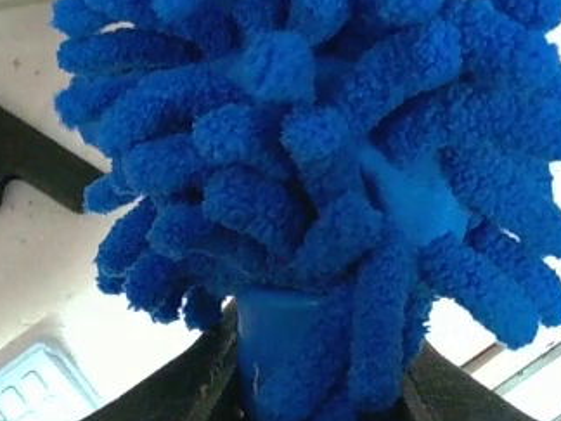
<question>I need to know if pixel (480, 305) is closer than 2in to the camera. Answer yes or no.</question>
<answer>No</answer>
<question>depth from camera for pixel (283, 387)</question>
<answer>98mm</answer>
